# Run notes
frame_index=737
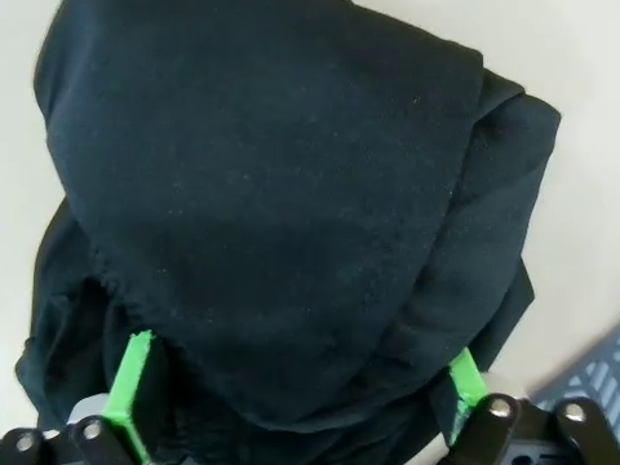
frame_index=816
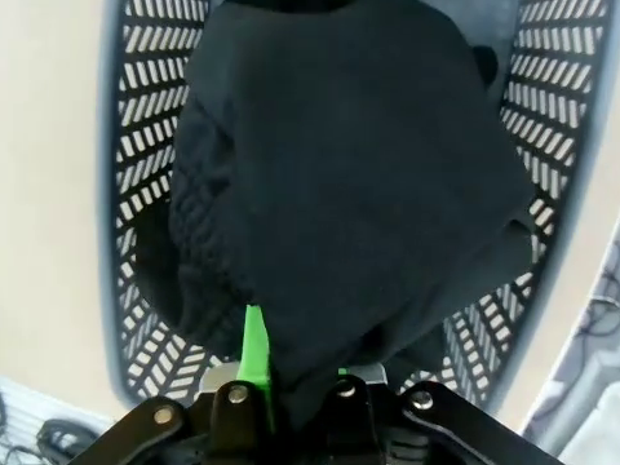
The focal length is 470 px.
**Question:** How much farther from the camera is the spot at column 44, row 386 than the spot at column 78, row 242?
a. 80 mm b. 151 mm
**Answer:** a.

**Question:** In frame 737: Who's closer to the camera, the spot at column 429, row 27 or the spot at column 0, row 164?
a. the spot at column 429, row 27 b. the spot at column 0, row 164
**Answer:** a.

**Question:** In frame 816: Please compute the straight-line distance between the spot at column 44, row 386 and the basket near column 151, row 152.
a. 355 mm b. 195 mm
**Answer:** a.

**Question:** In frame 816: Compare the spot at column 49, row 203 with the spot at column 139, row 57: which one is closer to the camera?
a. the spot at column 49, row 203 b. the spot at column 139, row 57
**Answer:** b.

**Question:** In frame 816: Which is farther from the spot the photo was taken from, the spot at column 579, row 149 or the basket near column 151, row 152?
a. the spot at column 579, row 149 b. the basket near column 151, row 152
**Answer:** b.

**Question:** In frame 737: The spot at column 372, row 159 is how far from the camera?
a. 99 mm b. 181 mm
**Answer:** a.

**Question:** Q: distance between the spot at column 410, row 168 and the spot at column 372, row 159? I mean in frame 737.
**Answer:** 8 mm

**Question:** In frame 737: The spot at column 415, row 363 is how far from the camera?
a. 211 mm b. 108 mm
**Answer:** b.

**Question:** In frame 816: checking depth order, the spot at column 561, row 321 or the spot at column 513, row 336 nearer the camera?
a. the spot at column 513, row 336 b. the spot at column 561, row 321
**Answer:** a.

